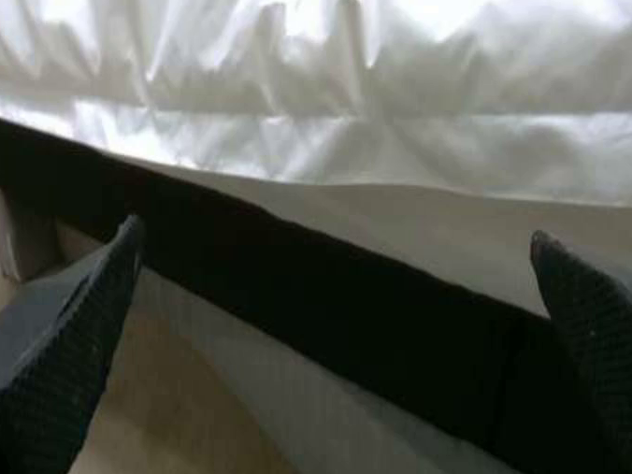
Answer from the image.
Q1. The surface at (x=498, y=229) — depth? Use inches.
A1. 10.5in.

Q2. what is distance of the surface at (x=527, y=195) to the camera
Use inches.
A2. 9.3in.

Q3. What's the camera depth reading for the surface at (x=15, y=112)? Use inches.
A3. 18.6in.

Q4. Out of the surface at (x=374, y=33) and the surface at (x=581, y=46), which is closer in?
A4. The surface at (x=581, y=46).

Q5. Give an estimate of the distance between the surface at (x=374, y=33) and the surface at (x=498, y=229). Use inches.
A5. 4.5in.

